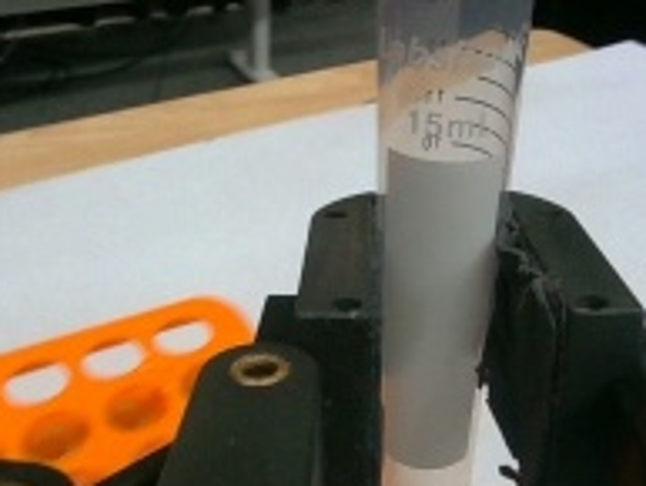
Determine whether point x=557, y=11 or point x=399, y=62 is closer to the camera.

Point x=399, y=62.

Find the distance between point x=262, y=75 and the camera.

189.5 centimetres.

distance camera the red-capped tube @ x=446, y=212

7.5 centimetres.

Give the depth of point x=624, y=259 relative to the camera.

36.2 centimetres.

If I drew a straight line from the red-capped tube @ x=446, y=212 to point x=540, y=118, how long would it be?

43.9 centimetres.

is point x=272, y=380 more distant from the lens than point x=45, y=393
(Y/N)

N.

